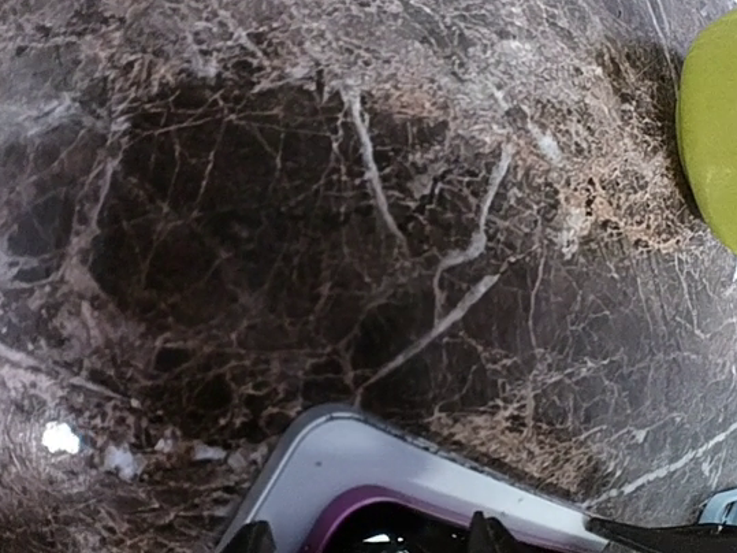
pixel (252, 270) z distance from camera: 9.4 cm
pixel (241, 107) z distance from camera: 8.9 cm
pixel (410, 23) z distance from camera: 10.1 cm
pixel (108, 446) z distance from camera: 8.4 cm
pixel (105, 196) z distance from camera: 8.0 cm
